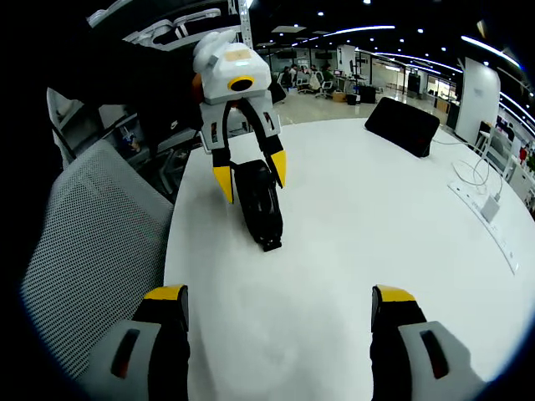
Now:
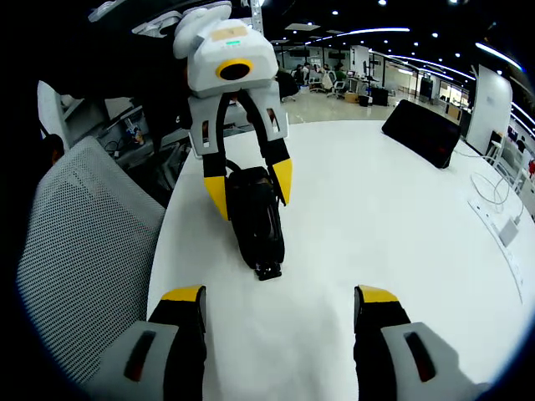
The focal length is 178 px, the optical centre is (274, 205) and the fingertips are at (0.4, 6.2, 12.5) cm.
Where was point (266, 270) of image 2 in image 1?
[269, 241]
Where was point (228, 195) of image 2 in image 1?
[236, 181]
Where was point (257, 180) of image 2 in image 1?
[258, 169]
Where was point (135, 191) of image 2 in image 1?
[146, 189]
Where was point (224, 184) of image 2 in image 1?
[230, 172]
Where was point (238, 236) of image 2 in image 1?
[244, 213]
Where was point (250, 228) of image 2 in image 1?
[255, 205]
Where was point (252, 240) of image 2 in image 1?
[256, 216]
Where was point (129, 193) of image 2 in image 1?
[140, 190]
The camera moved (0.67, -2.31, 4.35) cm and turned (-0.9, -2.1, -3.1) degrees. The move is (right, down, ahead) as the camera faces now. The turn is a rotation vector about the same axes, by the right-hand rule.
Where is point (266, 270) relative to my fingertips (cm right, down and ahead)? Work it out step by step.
Match in image 1: (269, 241)
Lens distortion: small
Corrected for the turn = (269, 241) rotated by (0.9, 2.1, 3.1) degrees = (274, 238)
Shift in y = 238 - 270 = -32 px
Pixels from centre = 238 - 205 = 33 px
Depth = (focal length · move down - pixels from centre · move ahead) / shift = (178 · (-2.31) - 33 · 4.35) / (-32) = (-411.18 - 143.55) / (-32) = -554.73 / (-32) = 17.3 cm
Right of the camera ≈ -0.8 cm
Down from the camera ≈ 6.6 cm
Offset = (right, down, depth) - fingertips = (-0.8, 6.6, 17.3) - (0.4, 6.2, 12.5) = (-1.2, 0.4, 4.8) cm
If I closed now, would that point be between the fingertips? no
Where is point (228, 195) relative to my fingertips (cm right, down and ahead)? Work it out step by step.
Match in image 1: (236, 181)
Lens distortion: small
Corrected for the turn = (236, 181) rotated by (0.9, 2.1, 3.1) degrees = (244, 176)
Shift in y = 176 - 195 = -19 px
Pixels from centre = 176 - 205 = -29 px
Depth = (focal length · move down - pixels from centre · move ahead) / shift = (178 · (-2.31) - (-29) · 4.35) / (-19) = (-411.18 - (-126.15)) / (-19) = -285.03 / (-19) = 15.0 cm
Right of the camera = (x - centre x) · depth / focal length = (228 - 274) · 15.0 / 178 = -3.9 cm
Down from the camera = (y - centre y) · depth / focal length = (195 - 205) · 15.0 / 178 = -0.8 cm
Offset = (right, down, depth) - fingertips = (-3.9, -0.8, 15.0) - (0.4, 6.2, 12.5) = (-4.3, -7.0, 2.5) cm
If I closed now, would that point be between the fingertips? no
